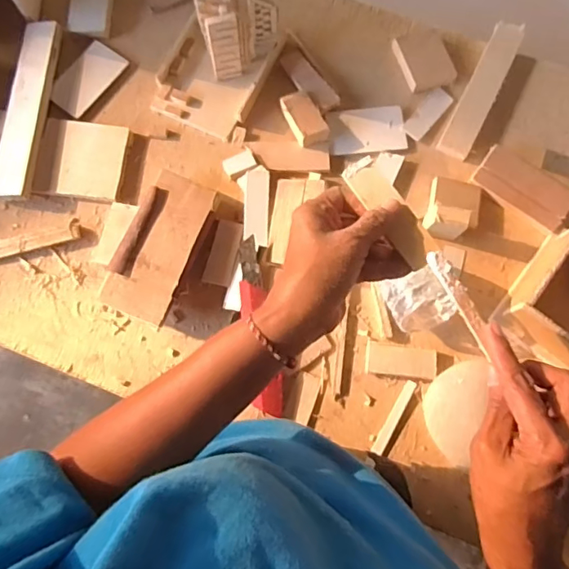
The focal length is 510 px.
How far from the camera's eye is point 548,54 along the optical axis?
0.94m

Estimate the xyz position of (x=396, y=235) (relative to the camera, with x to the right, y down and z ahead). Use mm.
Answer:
(77, -36, 349)

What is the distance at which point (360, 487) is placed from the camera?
0.36 m

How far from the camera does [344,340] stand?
529 mm

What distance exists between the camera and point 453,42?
604 millimetres

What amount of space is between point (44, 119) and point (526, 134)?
55.2 centimetres

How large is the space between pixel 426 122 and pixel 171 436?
441 millimetres

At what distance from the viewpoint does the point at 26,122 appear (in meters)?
0.56

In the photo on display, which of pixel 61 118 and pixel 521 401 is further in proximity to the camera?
pixel 61 118

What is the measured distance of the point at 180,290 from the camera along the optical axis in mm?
529

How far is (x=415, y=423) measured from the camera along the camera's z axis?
1.700ft

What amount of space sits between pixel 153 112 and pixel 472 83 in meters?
0.37

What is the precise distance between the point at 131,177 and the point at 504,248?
16.55 inches

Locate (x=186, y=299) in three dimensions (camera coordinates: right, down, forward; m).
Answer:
(-0.103, 0.012, 0.540)

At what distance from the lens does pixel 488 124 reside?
1.894ft

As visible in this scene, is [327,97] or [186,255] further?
[327,97]

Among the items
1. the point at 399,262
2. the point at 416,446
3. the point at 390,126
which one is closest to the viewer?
the point at 399,262

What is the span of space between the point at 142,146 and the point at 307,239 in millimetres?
327

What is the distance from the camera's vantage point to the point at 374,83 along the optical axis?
58.6cm

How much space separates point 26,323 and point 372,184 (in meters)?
0.40

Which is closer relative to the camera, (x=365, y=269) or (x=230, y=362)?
(x=230, y=362)

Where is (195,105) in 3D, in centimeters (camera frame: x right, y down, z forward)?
(-10.3, -20.9, 57.3)

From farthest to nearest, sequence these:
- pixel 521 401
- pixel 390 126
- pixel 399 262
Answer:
pixel 390 126
pixel 399 262
pixel 521 401
